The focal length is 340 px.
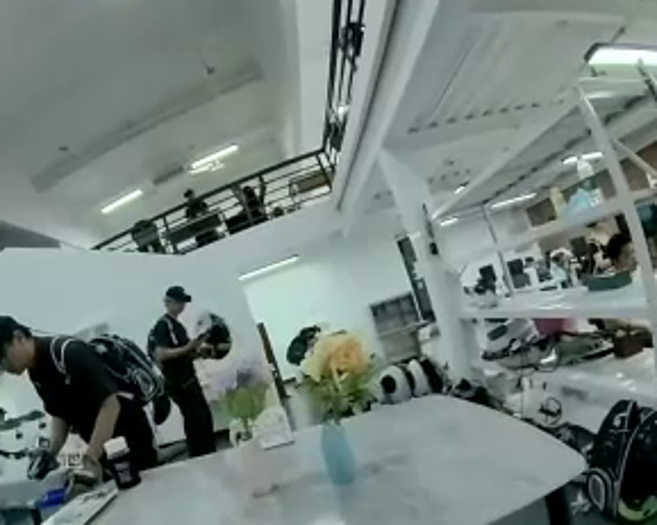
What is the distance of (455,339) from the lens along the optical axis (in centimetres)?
319.9

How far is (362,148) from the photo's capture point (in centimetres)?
395.8

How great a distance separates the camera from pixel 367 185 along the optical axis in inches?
179.38

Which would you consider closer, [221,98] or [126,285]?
[126,285]

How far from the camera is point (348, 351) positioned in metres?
0.61

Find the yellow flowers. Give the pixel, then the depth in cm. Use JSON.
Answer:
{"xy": [339, 362], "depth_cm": 59.9}

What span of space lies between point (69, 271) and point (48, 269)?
0.33 metres

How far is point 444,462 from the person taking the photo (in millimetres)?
610

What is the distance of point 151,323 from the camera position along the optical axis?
3710 mm

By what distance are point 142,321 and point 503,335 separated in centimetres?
373.6

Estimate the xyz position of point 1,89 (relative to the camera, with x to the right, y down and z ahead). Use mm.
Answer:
(-4107, -2864, 3425)

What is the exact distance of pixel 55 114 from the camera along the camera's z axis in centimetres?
445.4

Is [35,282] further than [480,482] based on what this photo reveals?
Yes

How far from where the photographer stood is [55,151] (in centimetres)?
506.0

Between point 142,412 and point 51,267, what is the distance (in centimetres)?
371.0

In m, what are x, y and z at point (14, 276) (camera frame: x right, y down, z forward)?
(-4.154, -0.112, 3.471)

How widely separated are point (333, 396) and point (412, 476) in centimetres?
21.6

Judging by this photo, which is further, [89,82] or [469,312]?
[89,82]
